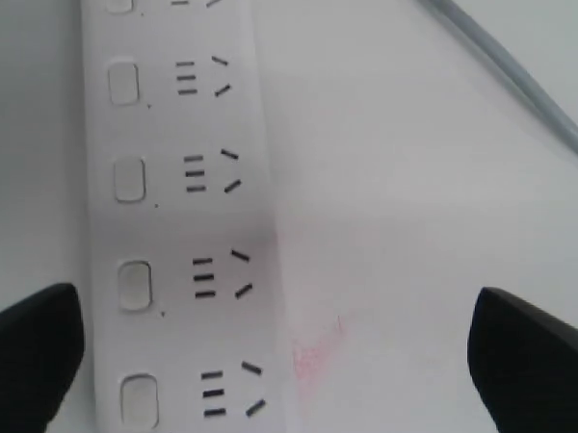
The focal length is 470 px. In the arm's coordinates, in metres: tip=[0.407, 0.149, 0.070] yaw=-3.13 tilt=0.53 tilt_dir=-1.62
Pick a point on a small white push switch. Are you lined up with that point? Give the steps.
Small white push switch: at (140, 390)
Where the gripper would land: (265, 328)
Error right in the image ≈ -0.045 m
Error up in the image ≈ -0.022 m
Image right, in the arm's axes = (cos(yaw), sin(yaw)) = (cos(-3.13), sin(-3.13)) = (-1.000, -0.012)
Image up, in the arm's axes = (-sin(yaw), cos(yaw)) = (0.012, -1.000)
Move = error right · image right + error up · image up = -0.045 · (-1.000, -0.012) + (-0.022) · (0.012, -1.000) = (0.045, 0.023) m
Target = tip + move = (0.407, 0.149) + (0.045, 0.023) = (0.452, 0.172) m
Distance to move = √(0.045² + 0.023²) = 0.051 m
Lined up (within 0.02 m)? 0.051 ≥ 0.02, so no
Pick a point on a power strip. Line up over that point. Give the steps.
Power strip: at (189, 307)
Where the gripper would land: (265, 328)
Error right in the image ≈ -0.029 m
Error up in the image ≈ 0.007 m
Image right, in the arm's axes = (cos(yaw), sin(yaw)) = (cos(-3.13), sin(-3.13)) = (-1.000, -0.012)
Image up, in the arm's axes = (-sin(yaw), cos(yaw)) = (0.012, -1.000)
Move = error right · image right + error up · image up = -0.029 · (-1.000, -0.012) + 0.007 · (0.012, -1.000) = (0.029, -0.007) m
Target = tip + move = (0.407, 0.149) + (0.029, -0.007) = (0.436, 0.142) m
Distance to move = √(0.029² + (-0.007)²) = 0.030 m
Lined up before the move (within 0.02 m)? 0.030 ≥ 0.02, so no
